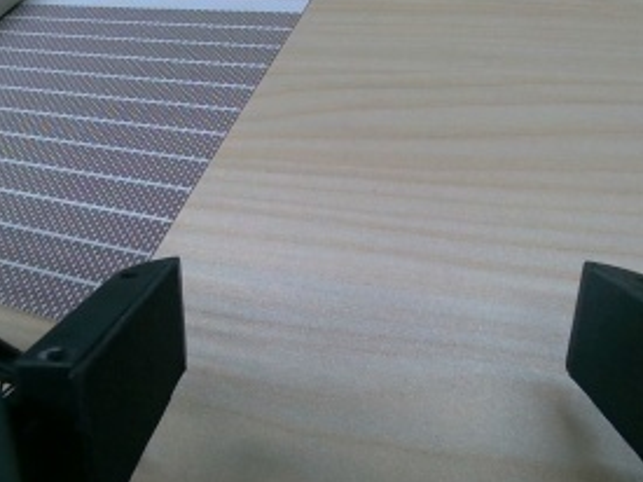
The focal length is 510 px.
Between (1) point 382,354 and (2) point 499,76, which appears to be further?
(2) point 499,76

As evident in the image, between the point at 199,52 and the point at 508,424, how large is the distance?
0.560 ft

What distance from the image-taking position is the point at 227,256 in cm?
13.8

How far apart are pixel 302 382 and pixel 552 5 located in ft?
0.524

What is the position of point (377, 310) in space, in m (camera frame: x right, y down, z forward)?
(0.013, 0.016, 0.121)

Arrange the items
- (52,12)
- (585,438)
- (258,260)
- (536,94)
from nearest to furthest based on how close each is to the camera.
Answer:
(585,438) < (258,260) < (536,94) < (52,12)

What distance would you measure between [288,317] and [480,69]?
0.346 ft

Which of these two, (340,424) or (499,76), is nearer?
(340,424)

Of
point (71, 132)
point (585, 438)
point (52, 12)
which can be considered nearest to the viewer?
point (585, 438)

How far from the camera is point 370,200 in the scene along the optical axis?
141mm

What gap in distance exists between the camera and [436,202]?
0.137 meters

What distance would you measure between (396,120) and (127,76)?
0.359 ft

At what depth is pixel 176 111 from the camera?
0.180m

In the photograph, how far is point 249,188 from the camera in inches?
5.98

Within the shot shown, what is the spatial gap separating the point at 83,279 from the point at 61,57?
0.123 metres

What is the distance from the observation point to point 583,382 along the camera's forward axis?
91 mm

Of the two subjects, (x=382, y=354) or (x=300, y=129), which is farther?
(x=300, y=129)

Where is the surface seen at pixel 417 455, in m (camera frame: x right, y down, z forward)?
(0.019, 0.043, 0.100)

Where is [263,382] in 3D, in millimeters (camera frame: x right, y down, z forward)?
(-13, 32, 115)

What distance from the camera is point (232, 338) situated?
123 mm

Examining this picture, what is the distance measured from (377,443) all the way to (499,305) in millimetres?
42

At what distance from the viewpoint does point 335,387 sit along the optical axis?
0.111m

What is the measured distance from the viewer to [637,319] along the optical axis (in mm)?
74
